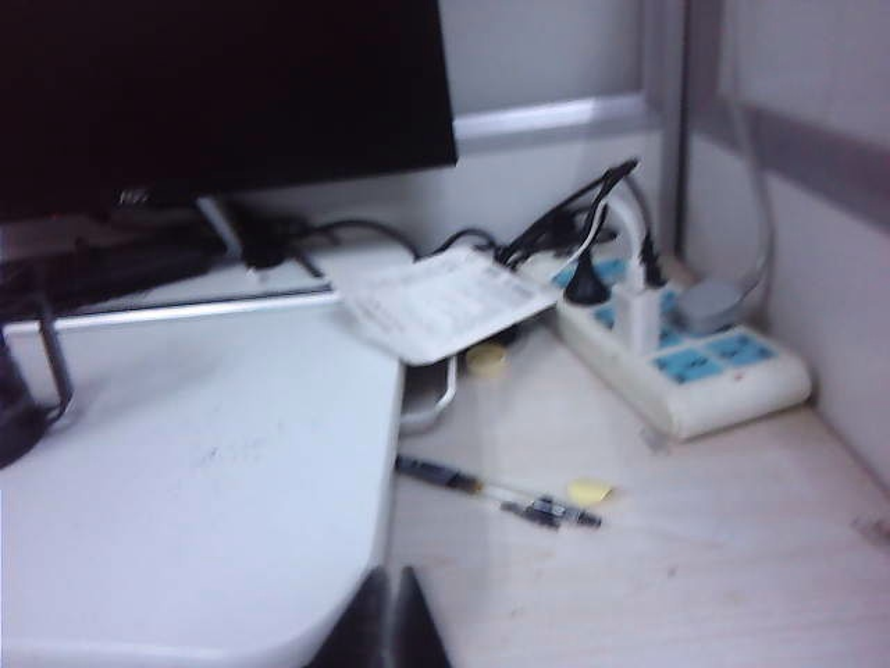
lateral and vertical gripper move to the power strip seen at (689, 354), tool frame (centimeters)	right 16.1 and down 15.3
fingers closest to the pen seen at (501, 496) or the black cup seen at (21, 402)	pen
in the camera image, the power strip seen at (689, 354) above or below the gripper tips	above
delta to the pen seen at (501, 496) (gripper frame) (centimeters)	right 3.3, down 19.6 and forward 20.6
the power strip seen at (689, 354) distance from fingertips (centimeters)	37.0
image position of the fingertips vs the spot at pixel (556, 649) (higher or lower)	higher
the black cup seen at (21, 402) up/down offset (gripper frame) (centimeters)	down 14.8
